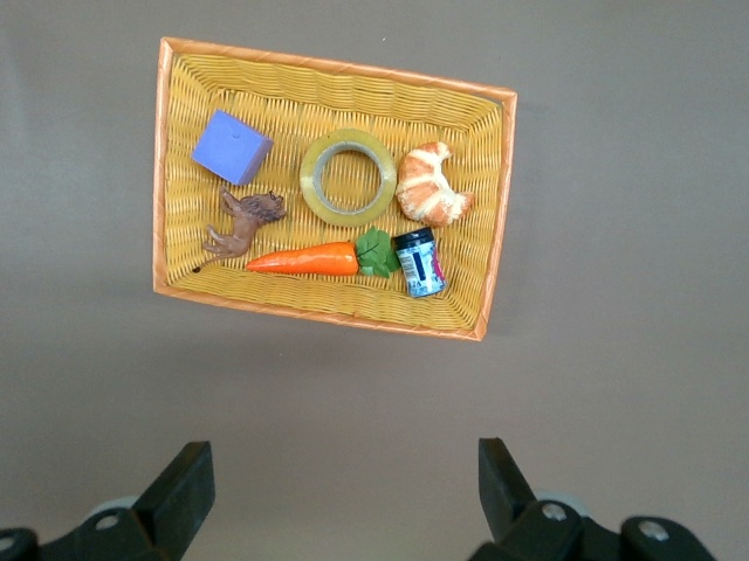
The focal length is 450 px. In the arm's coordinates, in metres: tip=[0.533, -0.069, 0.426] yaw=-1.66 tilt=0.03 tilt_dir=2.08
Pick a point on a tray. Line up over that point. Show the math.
Tray: pixel (341, 64)
Where the gripper would land: (374, 284)
Error right in the image ≈ -0.032 m
Error up in the image ≈ 0.249 m
Image right, in the arm's axes = (cos(yaw), sin(yaw)) = (cos(-1.66), sin(-1.66)) = (-0.089, -0.996)
Image up, in the arm's axes = (-sin(yaw), cos(yaw)) = (0.996, -0.089)
Move = error right · image right + error up · image up = -0.032 · (-0.089, -0.996) + 0.249 · (0.996, -0.089) = (0.251, 0.010) m
Target = tip + move = (0.533, -0.069) + (0.251, 0.010) = (0.784, -0.059) m
Distance to move = √(0.251² + 0.010²) = 0.251 m
Lined up to begin with (within 0.02 m)? 0.251 ≥ 0.02, so no
